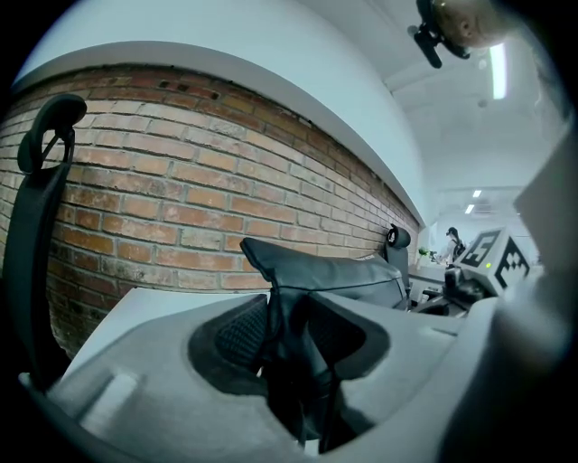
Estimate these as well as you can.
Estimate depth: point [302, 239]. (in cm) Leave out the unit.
51.5
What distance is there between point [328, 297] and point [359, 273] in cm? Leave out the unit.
7.9
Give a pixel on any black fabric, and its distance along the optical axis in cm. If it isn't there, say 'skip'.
[330, 270], 12.7 cm
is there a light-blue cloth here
no
